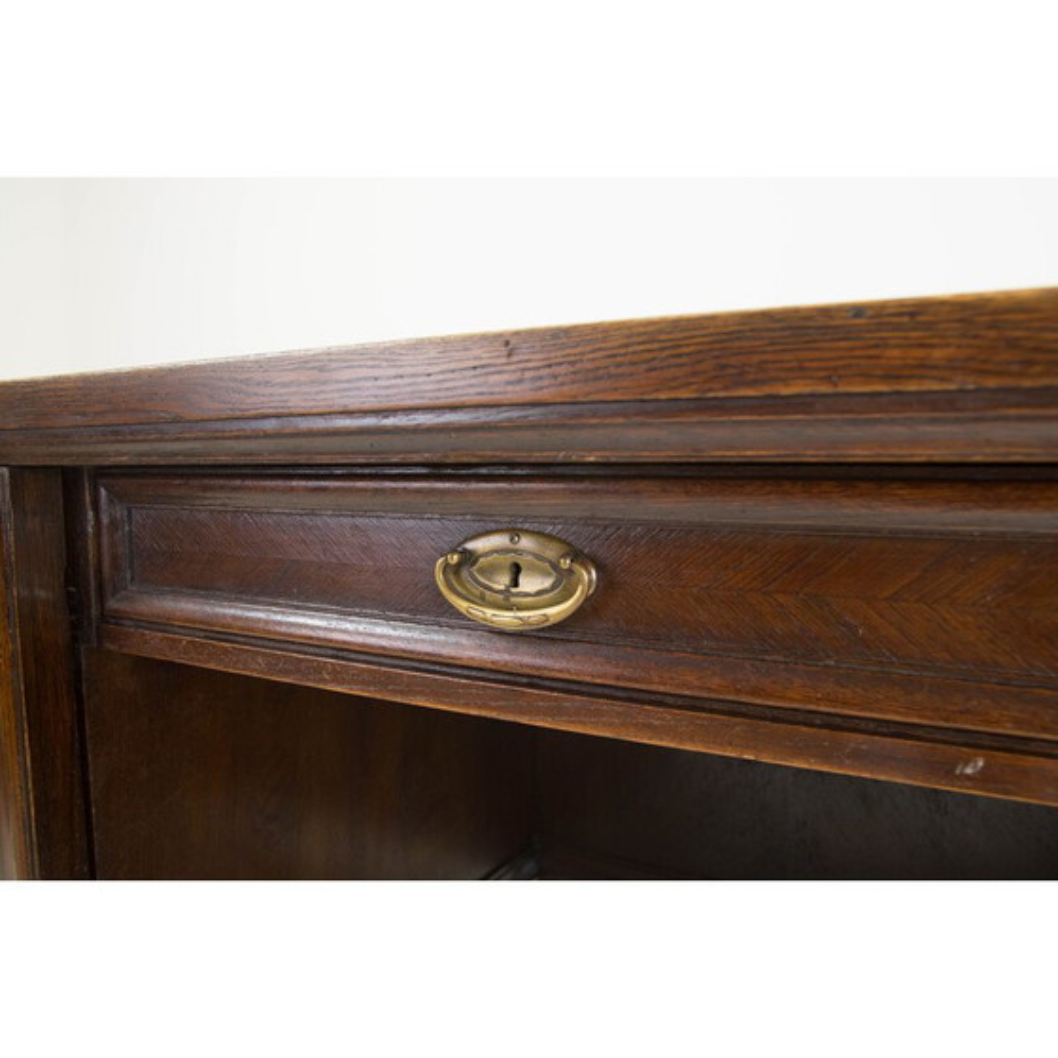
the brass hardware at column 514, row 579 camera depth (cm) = 47.0
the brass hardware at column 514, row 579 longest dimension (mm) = 85
